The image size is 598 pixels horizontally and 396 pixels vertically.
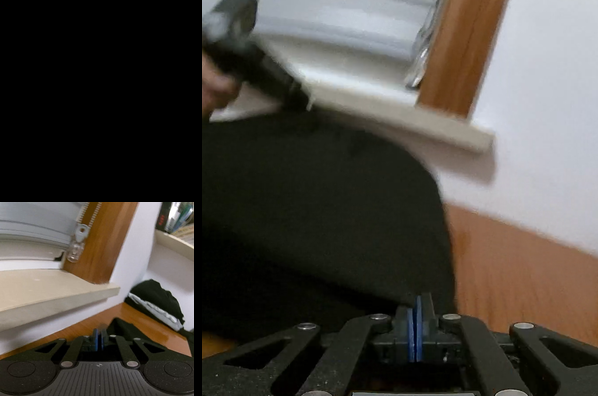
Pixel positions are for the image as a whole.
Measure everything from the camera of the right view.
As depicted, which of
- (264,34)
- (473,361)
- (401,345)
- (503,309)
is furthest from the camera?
(264,34)

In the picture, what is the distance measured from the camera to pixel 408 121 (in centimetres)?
42.3

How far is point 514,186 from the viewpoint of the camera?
0.46 meters

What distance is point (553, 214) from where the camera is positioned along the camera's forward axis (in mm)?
456

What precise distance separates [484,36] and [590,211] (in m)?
0.29

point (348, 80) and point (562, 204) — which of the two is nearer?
point (562, 204)

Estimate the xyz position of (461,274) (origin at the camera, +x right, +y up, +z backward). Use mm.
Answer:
(56, -69, -293)

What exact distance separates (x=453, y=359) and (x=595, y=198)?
0.45 metres

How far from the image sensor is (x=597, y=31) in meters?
0.37

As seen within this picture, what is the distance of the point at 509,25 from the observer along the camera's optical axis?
39.7 centimetres

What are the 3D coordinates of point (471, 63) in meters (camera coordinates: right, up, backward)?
(0.093, 0.181, -0.412)

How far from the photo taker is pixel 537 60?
0.41 m

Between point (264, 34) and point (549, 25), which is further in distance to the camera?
point (264, 34)

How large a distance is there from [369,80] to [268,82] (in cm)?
27.7

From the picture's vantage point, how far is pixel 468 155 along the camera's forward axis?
1.503ft

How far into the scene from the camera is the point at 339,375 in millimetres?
64

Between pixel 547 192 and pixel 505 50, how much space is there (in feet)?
0.69
